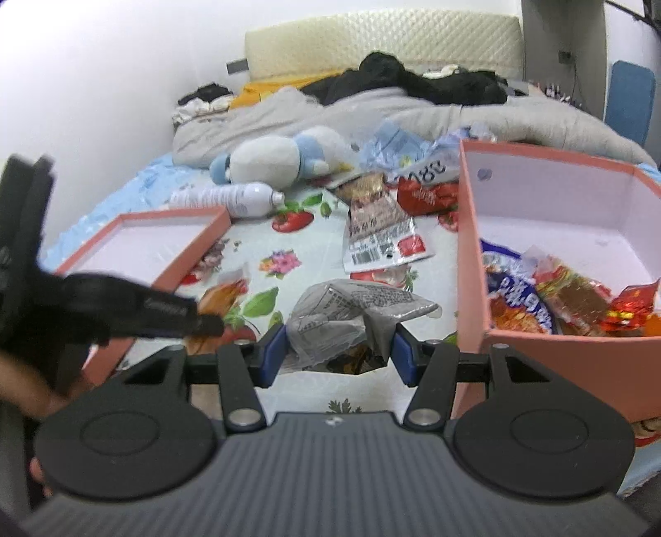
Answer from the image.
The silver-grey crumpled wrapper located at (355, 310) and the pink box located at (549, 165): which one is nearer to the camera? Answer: The silver-grey crumpled wrapper
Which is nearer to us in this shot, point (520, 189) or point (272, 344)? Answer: Point (272, 344)
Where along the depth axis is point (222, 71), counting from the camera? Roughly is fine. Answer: Around 1.9 meters
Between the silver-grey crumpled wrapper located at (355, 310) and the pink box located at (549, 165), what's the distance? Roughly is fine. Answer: Around 0.4 meters
